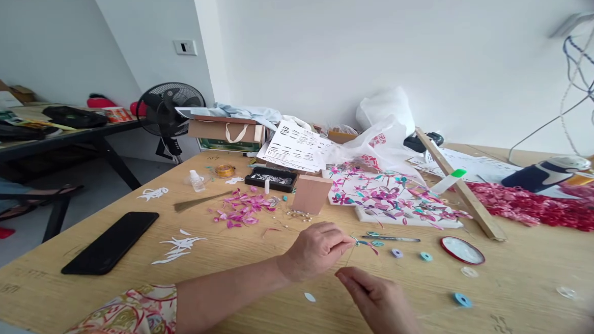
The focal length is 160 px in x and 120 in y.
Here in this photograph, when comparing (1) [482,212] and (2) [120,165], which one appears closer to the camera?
(1) [482,212]

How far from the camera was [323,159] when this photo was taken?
2.171 feet

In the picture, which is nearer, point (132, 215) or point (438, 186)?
point (132, 215)

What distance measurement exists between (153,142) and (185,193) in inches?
46.58

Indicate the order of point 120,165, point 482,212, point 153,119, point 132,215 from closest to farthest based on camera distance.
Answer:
point 132,215 → point 482,212 → point 153,119 → point 120,165

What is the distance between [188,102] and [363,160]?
1.025 metres

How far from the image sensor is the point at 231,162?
2.115 feet

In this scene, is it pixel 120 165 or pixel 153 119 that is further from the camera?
pixel 120 165

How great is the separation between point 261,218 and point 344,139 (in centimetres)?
61.9

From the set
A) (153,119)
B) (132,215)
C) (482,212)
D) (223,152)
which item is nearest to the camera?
(132,215)

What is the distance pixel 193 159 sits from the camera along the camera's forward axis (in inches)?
25.15

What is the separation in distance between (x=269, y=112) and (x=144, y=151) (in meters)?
1.374

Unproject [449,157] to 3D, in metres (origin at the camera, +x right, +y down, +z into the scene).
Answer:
(0.791, -0.067, 0.929)

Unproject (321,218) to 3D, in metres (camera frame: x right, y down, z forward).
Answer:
(0.062, 0.182, 0.430)

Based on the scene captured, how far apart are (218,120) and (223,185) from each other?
0.327 m

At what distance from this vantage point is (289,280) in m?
0.206

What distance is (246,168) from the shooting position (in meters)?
0.619

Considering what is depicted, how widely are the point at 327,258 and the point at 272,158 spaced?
0.427 metres

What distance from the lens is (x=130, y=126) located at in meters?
0.834

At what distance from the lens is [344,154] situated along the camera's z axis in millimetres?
648

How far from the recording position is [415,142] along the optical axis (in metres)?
1.005

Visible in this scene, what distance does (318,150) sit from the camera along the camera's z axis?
2.361 ft

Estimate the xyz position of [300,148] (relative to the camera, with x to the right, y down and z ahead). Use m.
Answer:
(0.014, -0.107, 0.689)
